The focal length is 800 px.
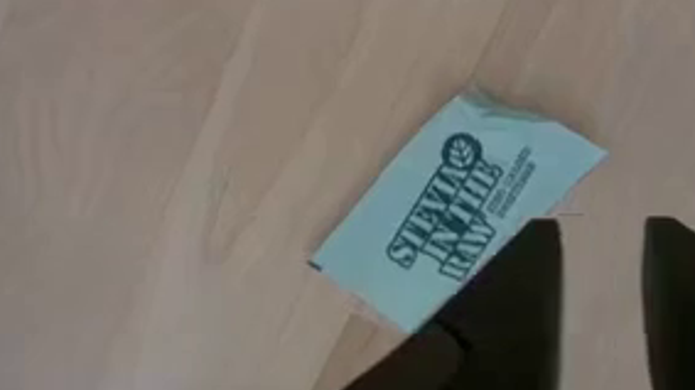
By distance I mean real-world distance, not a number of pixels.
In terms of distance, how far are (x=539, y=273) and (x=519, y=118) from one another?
0.285ft

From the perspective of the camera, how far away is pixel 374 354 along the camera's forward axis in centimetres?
18.8

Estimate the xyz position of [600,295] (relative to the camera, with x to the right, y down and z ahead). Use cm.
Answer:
(5.7, 2.3, 17.4)

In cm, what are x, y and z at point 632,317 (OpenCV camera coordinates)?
(6.5, 2.8, 17.5)

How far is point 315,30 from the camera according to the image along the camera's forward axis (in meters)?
0.17

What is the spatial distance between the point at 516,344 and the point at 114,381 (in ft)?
0.49

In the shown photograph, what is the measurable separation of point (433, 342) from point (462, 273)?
0.11m

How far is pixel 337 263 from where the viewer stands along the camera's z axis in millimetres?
182

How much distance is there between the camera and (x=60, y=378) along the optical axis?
7.98 inches

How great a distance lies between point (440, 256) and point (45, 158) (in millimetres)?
88

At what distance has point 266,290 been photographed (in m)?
0.19

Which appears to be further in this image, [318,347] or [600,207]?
[318,347]

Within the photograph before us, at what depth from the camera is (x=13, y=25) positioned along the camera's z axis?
0.18 m

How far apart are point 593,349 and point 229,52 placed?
104 millimetres

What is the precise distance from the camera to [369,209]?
17.7cm

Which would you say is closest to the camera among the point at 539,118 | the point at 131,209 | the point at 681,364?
the point at 681,364

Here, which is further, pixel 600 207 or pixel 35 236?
pixel 35 236

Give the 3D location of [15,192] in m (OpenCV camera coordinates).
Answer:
(-0.070, -0.001, 0.190)

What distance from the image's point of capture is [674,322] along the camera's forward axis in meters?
0.08

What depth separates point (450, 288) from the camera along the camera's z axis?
179 mm

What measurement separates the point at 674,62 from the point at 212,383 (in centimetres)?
12.7

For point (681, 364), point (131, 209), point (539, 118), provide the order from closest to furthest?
point (681, 364) < point (539, 118) < point (131, 209)

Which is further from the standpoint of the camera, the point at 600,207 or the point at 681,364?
the point at 600,207
